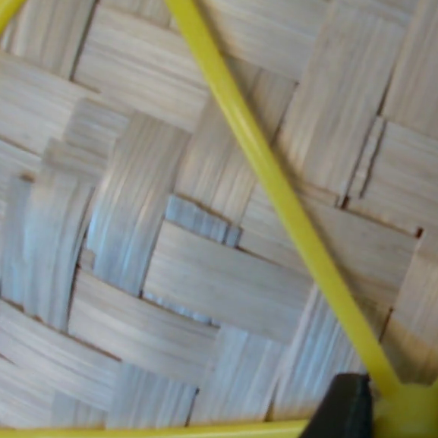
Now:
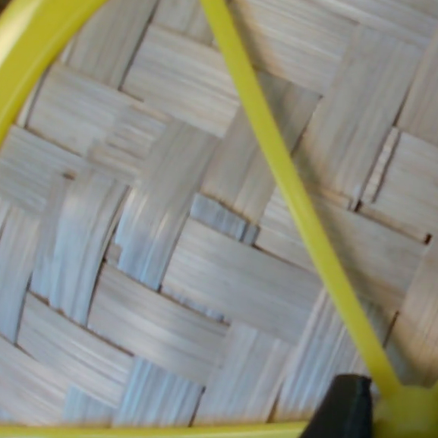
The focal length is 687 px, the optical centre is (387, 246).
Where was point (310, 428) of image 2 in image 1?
on the gripper
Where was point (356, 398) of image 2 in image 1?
on the gripper
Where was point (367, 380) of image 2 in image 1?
on the gripper
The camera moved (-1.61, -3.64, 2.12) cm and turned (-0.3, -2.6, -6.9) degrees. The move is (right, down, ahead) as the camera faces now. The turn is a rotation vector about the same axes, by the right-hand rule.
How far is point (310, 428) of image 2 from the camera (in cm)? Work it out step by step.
Match in image 1: it moves with the camera, so can't triangulate
Estimated depth ≈ 9.6 cm
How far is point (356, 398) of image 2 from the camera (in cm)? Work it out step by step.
Match in image 1: it moves with the camera, so can't triangulate
Estimated depth ≈ 10.4 cm
